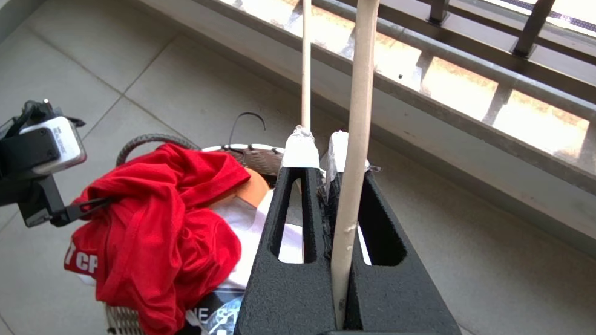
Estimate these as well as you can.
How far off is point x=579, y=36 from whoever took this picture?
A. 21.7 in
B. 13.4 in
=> A
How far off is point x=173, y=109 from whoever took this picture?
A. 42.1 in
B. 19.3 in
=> A
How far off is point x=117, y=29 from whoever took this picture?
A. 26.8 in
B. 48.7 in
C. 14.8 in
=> B
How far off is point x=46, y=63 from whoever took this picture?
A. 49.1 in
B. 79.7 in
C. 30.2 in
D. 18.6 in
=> A
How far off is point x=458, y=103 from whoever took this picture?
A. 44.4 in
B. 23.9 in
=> B
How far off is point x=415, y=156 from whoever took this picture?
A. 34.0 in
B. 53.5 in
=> A
